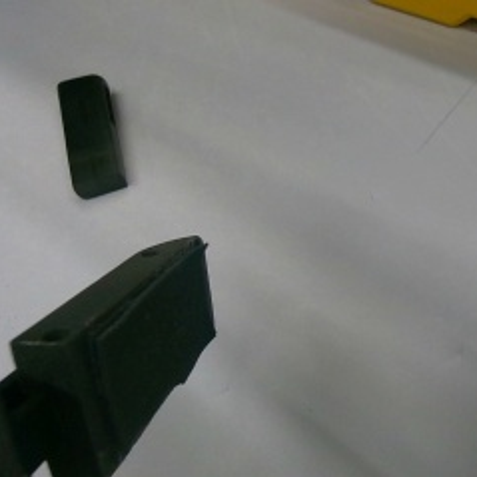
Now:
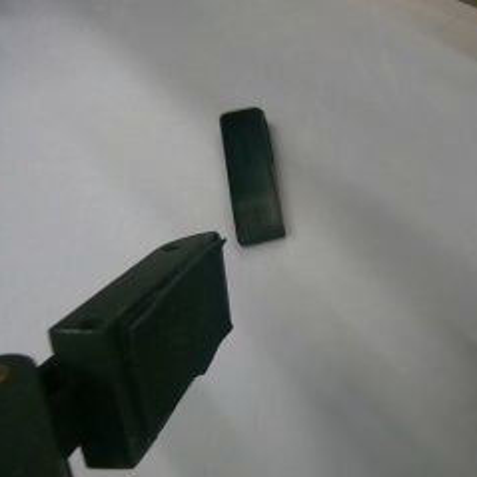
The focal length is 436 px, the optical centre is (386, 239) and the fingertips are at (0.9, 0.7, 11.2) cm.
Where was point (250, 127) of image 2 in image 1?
[88, 93]
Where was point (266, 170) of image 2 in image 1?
[106, 129]
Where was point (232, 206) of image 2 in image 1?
[68, 160]
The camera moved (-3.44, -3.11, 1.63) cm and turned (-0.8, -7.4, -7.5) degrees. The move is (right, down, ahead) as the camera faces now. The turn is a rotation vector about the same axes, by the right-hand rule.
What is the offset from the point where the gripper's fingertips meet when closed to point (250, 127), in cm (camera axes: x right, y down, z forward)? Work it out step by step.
In image 1: (88, 93)
Lens distortion: small
Corrected for the turn = (88, 93) rotated by (0.8, 7.4, 7.5) degrees = (183, 65)
Shift in x = 183 − 250 = -67 px
Pixels from centre = 183 − 386 = -203 px
Depth = (focal length × move right − pixels from centre × move ahead) / shift = (436 × (-3.44) − (-203) × 1.63) / (-67) = (-1499.84 − (-330.89)) / (-67) = -1168.95 / (-67) = 17.4 cm
Right of the camera = (x − centre x) × depth / focal length = (250 − 386) × 17.4 / 436 = -5.4 cm
Down from the camera = (y − centre y) × depth / focal length = (127 − 239) × 17.4 / 436 = -4.5 cm
From the fingertips = (right, down, depth) − fingertips = (-5.4, -4.5, 17.4) − (0.9, 0.7, 11.2) = (-6.3, -5.2, 6.2) cm
Between the fingers? no
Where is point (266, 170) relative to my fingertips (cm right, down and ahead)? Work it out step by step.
In image 1: (106, 129)
Lens distortion: small
Corrected for the turn = (106, 129) rotated by (0.8, 7.4, 7.5) degrees = (194, 100)
Shift in x = 194 − 266 = -72 px
Pixels from centre = 194 − 386 = -192 px
Depth = (focal length × move right − pixels from centre × move ahead) / shift = (436 × (-3.44) − (-192) × 1.63) / (-72) = (-1499.84 − (-312.96)) / (-72) = -1186.88 / (-72) = 16.5 cm
Right of the camera = (x − centre x) × depth / focal length = (266 − 386) × 16.5 / 436 = -4.5 cm
Down from the camera = (y − centre y) × depth / focal length = (170 − 239) × 16.5 / 436 = -2.6 cm
From the fingertips = (right, down, depth) − fingertips = (-4.5, -2.6, 16.5) − (0.9, 0.7, 11.2) = (-5.4, -3.3, 5.3) cm
Between the fingers? no
